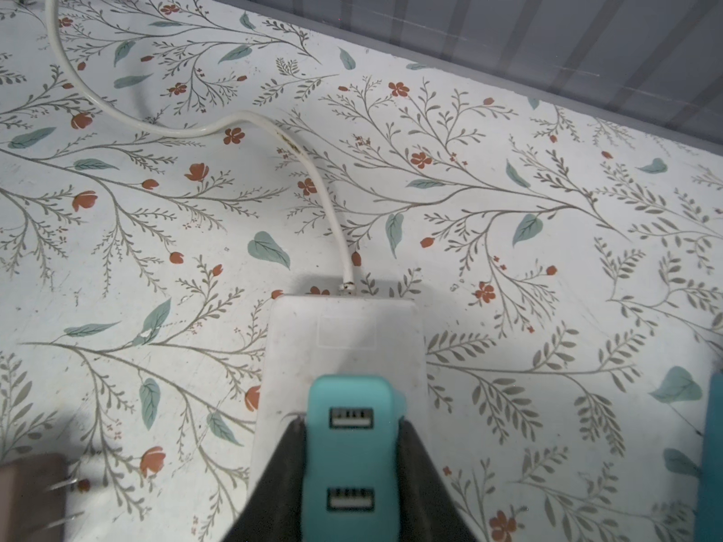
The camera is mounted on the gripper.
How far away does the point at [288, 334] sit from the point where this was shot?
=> Approximately 14.5 centimetres.
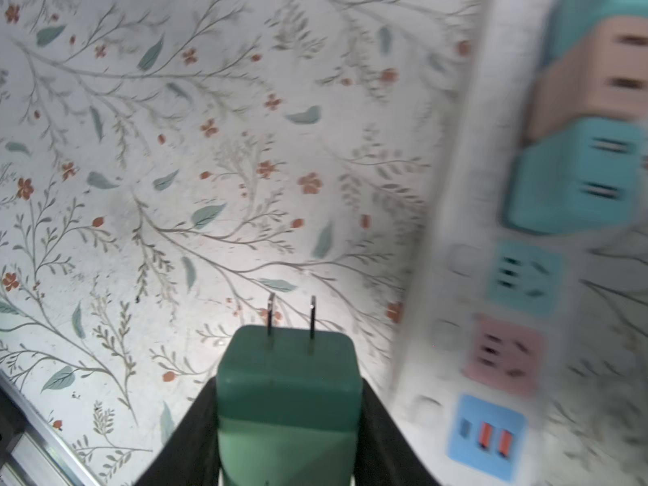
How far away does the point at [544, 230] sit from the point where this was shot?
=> Approximately 15.2 centimetres.
